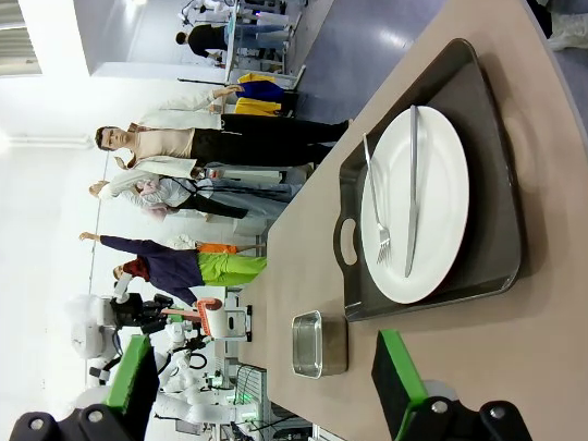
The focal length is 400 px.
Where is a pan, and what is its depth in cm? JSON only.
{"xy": [305, 343], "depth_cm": 84.1}
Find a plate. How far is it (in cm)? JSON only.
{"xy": [435, 204], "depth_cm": 44.9}
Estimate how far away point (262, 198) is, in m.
3.228
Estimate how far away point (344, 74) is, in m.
2.738
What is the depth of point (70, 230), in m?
5.228
